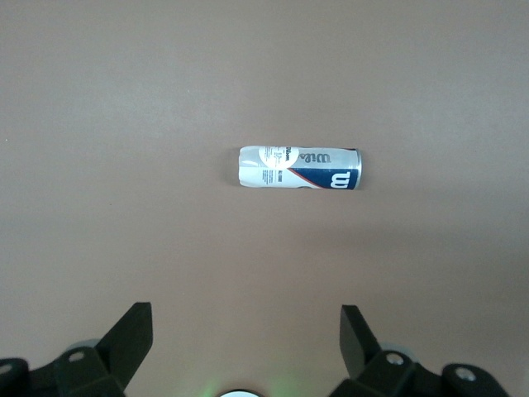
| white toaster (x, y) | white toaster not found |
| the can near column 299, row 168 side relative to gripper (left/right) | right |
